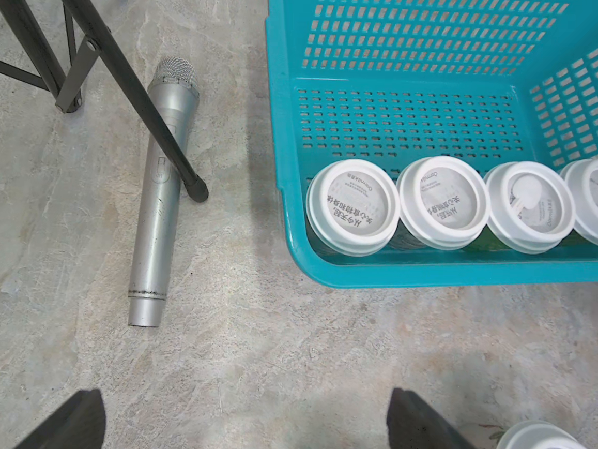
Query: Pushing the grey microphone from its left side in the image, would it travel toward the middle or the edge of the photo?
Result: the middle
Query: Which half of the photo should I crop off to keep the grey microphone, left or right?
Result: right
